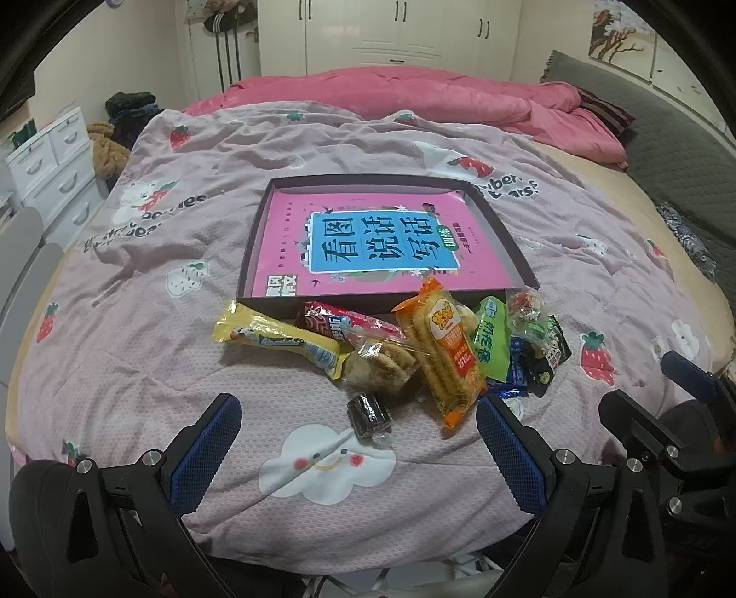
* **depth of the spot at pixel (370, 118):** 0.61 m.
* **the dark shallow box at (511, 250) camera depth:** 0.31 m.
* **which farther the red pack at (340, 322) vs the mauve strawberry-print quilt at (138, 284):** The mauve strawberry-print quilt.
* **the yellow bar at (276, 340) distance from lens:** 0.21 m.
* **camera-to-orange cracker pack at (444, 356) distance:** 0.19 m.
